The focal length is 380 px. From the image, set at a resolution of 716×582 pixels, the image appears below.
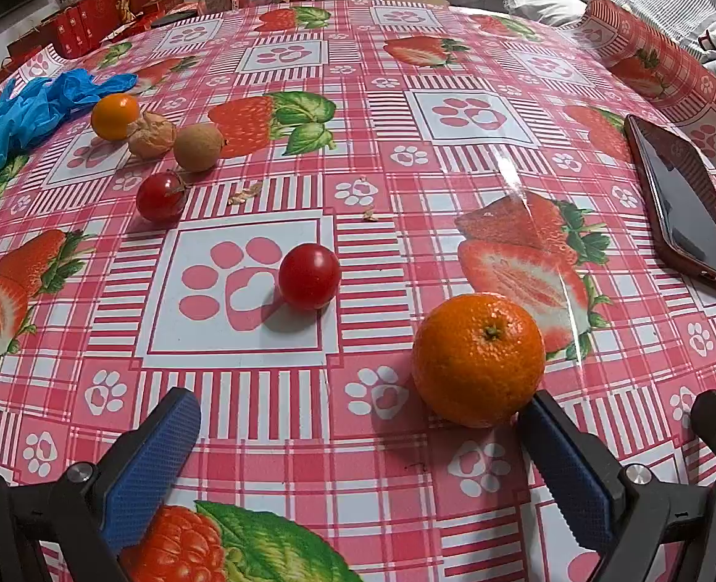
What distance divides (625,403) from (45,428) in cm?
22.2

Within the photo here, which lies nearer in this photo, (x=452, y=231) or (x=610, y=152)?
(x=452, y=231)

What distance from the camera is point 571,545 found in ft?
0.28

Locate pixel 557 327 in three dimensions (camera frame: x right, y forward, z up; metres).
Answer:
(0.076, 0.132, -0.014)

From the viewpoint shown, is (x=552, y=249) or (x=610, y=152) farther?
(x=610, y=152)

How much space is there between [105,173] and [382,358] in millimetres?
203

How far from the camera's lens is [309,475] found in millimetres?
104

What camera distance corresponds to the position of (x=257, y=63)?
0.28 meters

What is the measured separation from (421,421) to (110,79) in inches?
15.15

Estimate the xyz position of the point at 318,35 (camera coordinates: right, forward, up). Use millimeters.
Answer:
(-39, 317, 254)

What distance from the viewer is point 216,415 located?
0.11 m

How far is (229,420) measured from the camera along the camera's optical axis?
11.4cm

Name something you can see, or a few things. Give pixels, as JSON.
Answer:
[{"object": "phone", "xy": [684, 204]}]

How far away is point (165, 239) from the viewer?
15.9 cm

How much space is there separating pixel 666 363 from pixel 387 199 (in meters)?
0.15

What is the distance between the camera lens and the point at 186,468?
0.10 meters

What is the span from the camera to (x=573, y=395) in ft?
0.38
